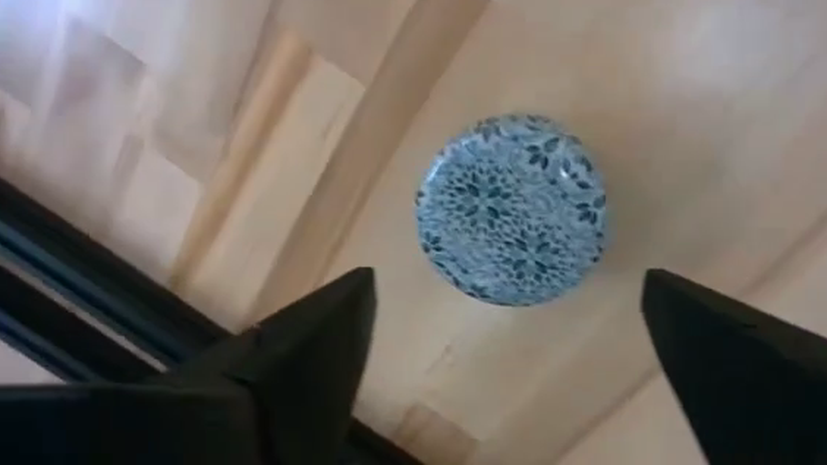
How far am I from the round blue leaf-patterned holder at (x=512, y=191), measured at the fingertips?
Roughly 0.043 m.
